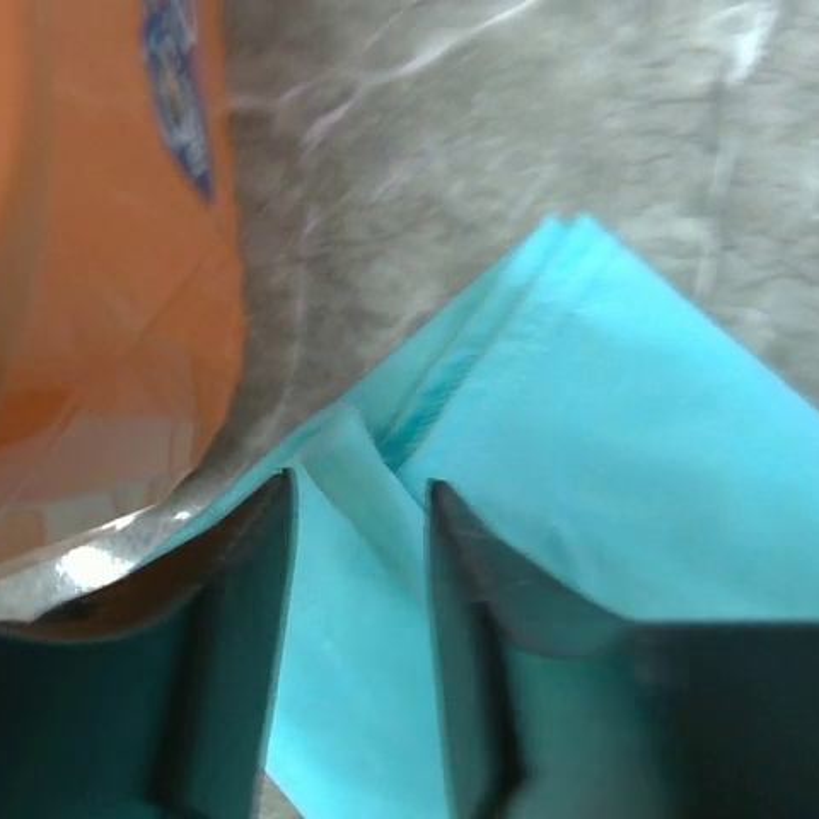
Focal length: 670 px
**Does dragging the label at (171, 29) leftward take it away from the middle of the image?**
yes

**Would a rule saying the gripper must be to the left of the label at (171, 29), in the camera's view, be satisfied?**
no

